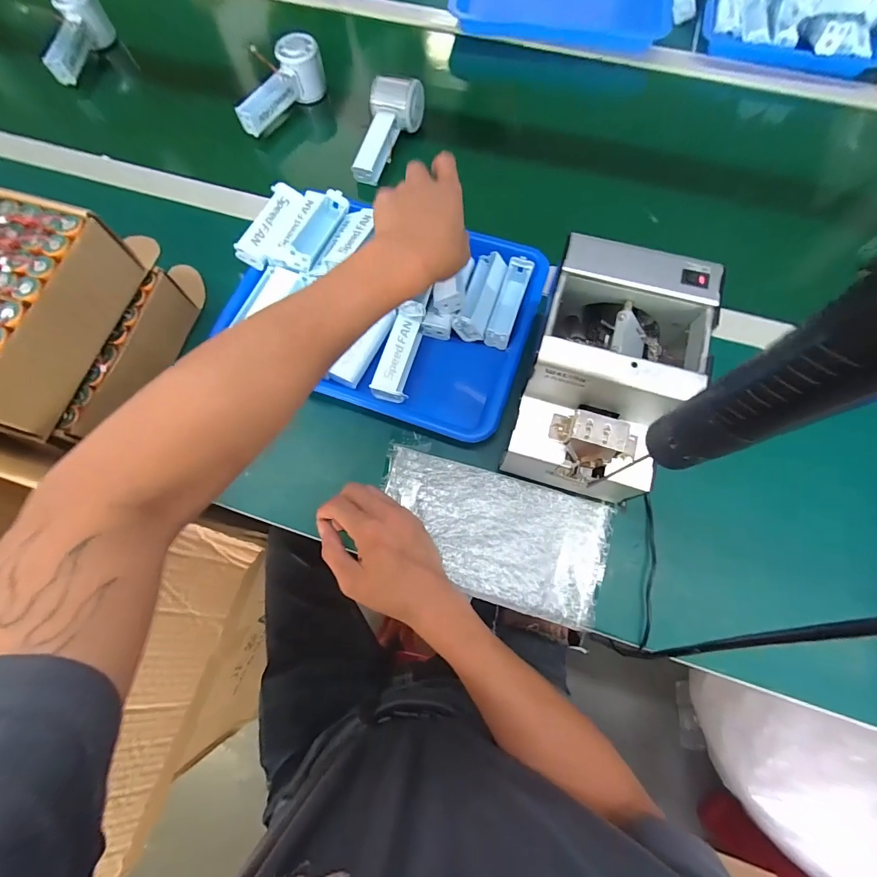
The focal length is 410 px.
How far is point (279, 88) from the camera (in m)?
0.556
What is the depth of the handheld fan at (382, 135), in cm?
56.0
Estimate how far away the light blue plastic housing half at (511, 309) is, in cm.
46.7
